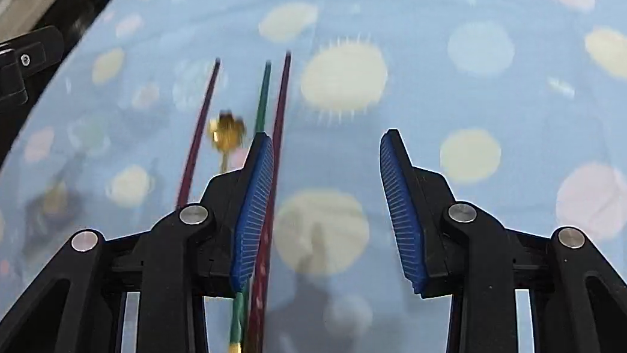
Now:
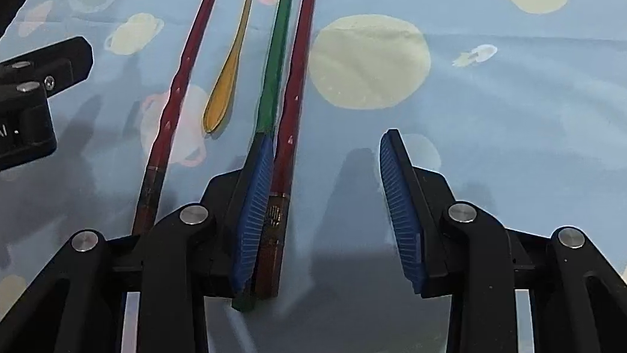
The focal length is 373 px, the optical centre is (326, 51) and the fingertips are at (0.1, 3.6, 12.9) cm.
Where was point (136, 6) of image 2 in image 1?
[130, 158]
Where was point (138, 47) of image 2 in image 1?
[135, 201]
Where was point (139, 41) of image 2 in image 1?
[136, 196]
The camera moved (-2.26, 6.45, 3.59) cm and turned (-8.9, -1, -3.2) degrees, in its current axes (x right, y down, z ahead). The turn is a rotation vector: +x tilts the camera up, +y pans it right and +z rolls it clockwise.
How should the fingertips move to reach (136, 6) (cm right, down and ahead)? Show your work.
Match in image 1: (130, 158)
Lens distortion: too large to triangulate
Depth ≈ 22.8 cm
Right of the camera ≈ -12.8 cm
Down from the camera ≈ -3.0 cm
From the fingertips = (right, down, depth) − fingertips = (-12.8, -3.0, 22.8) − (0.1, 3.6, 12.9) = (-12.9, -6.6, 9.9) cm
Between the fingers? no
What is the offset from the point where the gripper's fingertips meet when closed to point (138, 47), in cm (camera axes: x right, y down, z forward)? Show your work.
Match in image 1: (135, 201)
Lens distortion: too large to triangulate
Depth ≈ 20.3 cm
Right of the camera ≈ -11.2 cm
Down from the camera ≈ -0.3 cm
From the fingertips = (right, down, depth) − fingertips = (-11.2, -0.3, 20.3) − (0.1, 3.6, 12.9) = (-11.3, -3.9, 7.4) cm
Between the fingers? no
